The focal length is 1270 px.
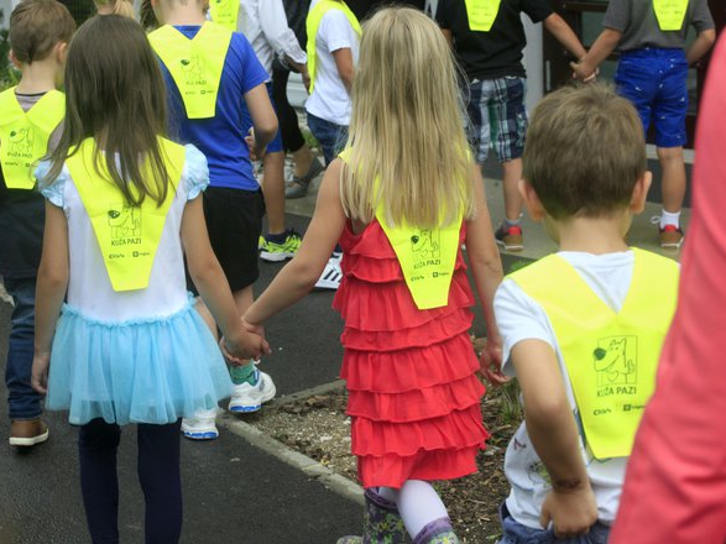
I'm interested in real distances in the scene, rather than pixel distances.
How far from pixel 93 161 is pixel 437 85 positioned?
1.02 m

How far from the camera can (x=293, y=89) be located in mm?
12655

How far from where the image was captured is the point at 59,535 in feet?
14.9

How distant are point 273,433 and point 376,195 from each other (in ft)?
6.61

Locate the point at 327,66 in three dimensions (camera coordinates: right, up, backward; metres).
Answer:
(-0.21, 1.18, -7.27)

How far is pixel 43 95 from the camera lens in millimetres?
4842

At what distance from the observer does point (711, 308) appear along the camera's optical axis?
1.18 metres

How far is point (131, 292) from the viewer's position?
3735 millimetres

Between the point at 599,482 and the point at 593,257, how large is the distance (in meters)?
0.46

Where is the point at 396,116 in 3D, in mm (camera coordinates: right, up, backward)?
(96, 448, -3658)

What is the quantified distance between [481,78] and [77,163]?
4501 mm

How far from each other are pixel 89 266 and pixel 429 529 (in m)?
1.25

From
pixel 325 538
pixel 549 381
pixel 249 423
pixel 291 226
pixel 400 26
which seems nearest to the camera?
pixel 549 381

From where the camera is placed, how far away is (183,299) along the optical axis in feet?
12.7

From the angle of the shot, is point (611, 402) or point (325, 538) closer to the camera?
point (611, 402)

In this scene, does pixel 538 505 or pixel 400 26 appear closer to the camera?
pixel 538 505

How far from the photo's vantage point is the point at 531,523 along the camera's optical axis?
2729mm

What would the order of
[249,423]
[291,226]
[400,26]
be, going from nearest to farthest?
[400,26], [249,423], [291,226]

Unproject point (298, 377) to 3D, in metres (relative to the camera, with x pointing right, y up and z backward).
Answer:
(-0.30, -0.50, -6.00)

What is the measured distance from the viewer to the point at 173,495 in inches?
152

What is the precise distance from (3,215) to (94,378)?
1.55 m

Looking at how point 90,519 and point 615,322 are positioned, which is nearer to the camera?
point 615,322

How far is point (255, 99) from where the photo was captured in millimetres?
5140
